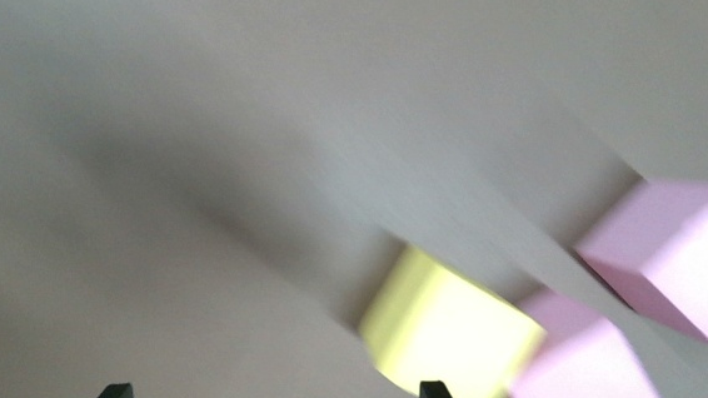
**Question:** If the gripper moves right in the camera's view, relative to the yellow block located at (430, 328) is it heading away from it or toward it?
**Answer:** toward it

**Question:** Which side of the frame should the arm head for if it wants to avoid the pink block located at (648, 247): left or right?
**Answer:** left

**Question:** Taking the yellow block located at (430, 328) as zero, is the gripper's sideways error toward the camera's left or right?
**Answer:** left

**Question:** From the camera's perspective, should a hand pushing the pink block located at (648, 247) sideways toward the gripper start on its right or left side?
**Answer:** right

